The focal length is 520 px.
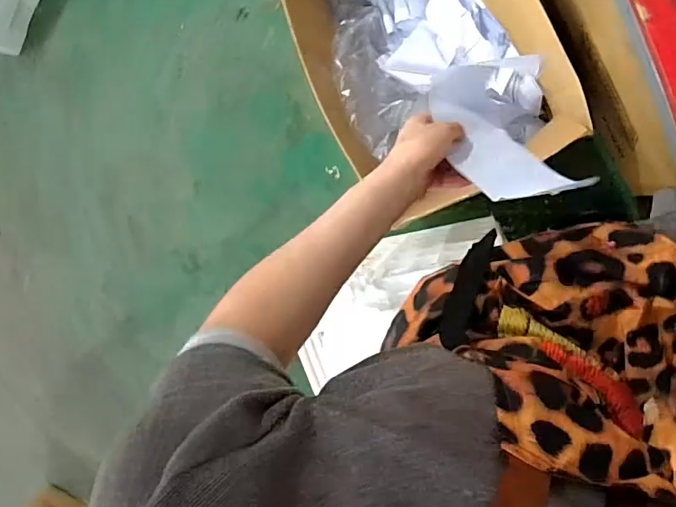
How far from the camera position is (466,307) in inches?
19.09

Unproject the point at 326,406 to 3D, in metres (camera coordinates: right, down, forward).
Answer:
(-0.009, 0.068, 0.228)

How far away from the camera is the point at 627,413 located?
0.444 m

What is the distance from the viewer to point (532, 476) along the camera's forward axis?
218 millimetres

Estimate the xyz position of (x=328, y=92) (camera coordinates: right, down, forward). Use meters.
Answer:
(-0.027, -0.290, 0.927)

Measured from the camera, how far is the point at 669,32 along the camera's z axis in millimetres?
314

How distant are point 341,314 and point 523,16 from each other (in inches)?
26.14

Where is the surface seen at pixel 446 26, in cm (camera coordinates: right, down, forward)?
(22.0, -50.2, 104.8)

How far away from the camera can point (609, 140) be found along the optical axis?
3.587 feet

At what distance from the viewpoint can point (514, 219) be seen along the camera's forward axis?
4.220 ft

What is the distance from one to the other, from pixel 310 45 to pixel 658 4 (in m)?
0.725

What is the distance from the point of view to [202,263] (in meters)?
1.493

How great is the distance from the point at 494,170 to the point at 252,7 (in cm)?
116.2

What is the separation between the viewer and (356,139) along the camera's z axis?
0.947 m

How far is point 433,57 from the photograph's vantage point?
1083mm
